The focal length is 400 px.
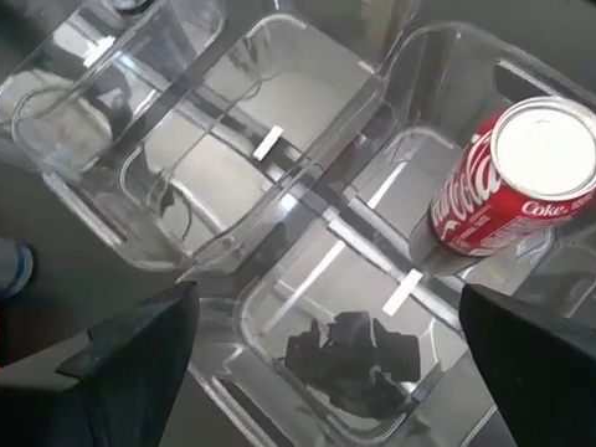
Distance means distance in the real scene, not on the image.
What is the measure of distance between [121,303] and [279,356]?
14.1 centimetres

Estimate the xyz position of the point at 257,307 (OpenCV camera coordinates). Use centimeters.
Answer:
(-3.2, 6.7, 31.9)

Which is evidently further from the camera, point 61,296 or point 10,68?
point 10,68

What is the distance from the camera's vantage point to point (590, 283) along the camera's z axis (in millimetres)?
219

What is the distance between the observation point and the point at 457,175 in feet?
0.78

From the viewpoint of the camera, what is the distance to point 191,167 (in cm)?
35.8

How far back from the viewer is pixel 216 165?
35.5cm

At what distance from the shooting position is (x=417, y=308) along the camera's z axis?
30.4 centimetres

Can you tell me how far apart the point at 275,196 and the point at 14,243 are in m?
0.24

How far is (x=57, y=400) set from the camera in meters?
0.05

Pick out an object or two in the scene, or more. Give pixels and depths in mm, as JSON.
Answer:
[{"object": "red Coca-Cola can", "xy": [522, 174], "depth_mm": 197}]

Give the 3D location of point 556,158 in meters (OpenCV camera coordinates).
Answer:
(0.126, -0.032, 0.197)

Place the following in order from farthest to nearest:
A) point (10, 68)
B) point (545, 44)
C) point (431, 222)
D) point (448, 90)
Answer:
point (10, 68) → point (545, 44) → point (431, 222) → point (448, 90)

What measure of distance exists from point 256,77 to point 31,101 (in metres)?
0.18

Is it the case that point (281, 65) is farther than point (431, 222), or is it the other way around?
point (281, 65)

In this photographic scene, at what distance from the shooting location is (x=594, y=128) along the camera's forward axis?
0.645 ft

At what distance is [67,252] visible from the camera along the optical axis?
0.35 metres

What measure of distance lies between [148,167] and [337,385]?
0.810ft
